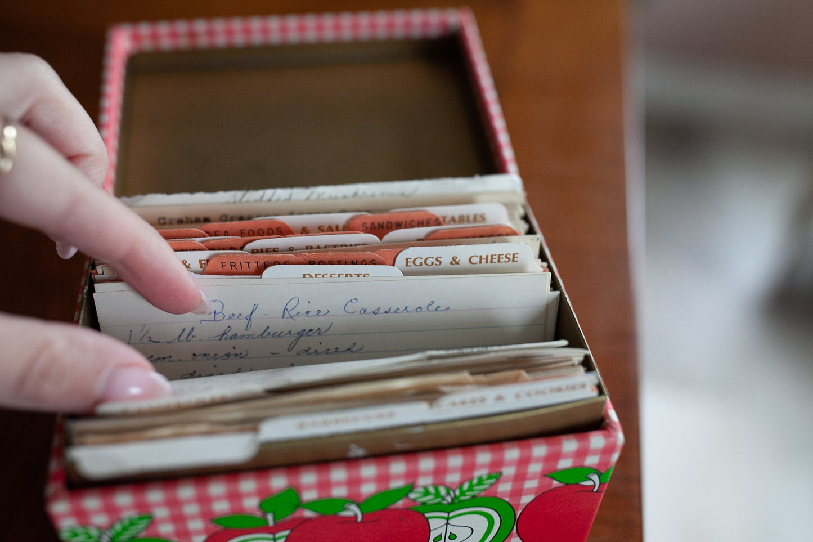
Am I right that the open box lid is closer to the camera than the surface at (x=219, y=440), or not?
Answer:
No.
How far is the surface at (x=119, y=233) from me, looking through this camera in metres? Leave out the unit.
Answer:
0.184
Could you estimate how far the surface at (x=34, y=108) is from the camera in metres? Leave out the unit.
Answer:
0.194
How far away does the surface at (x=225, y=71) sit from the point where this was shot in metres? Leave out the unit.
Answer:
0.321
Give me the direct distance from the open box lid at pixel (x=299, y=104) to the surface at (x=219, y=440). Report lengths in metres. Leave out the unit.
Answer:
0.162
How far apart are the surface at (x=225, y=71) and the surface at (x=119, y=233) in real space, point to point in metres? Leave out the unit.
Answer:
0.152
